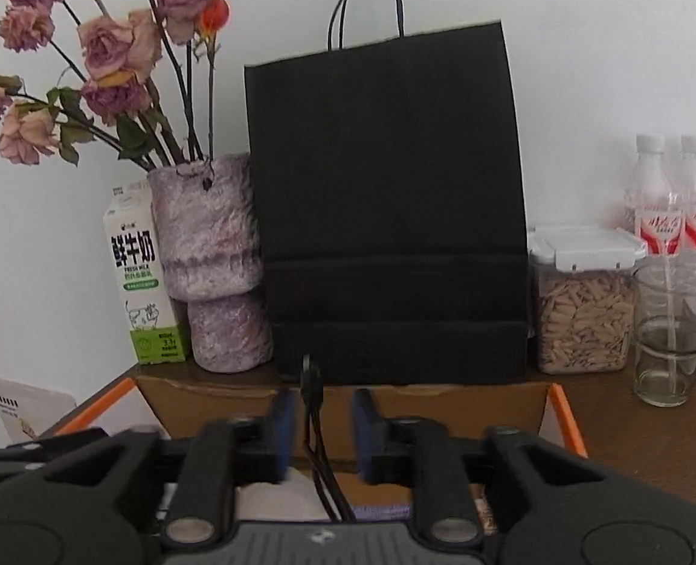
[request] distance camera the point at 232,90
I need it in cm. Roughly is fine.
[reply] 51 cm
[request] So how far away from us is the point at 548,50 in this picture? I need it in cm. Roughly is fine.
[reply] 40 cm
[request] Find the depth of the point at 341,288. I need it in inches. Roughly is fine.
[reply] 17 in
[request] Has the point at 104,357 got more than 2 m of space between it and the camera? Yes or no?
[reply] no
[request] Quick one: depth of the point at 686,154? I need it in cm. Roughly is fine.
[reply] 37 cm
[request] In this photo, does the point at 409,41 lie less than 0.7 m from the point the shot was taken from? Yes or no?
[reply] yes
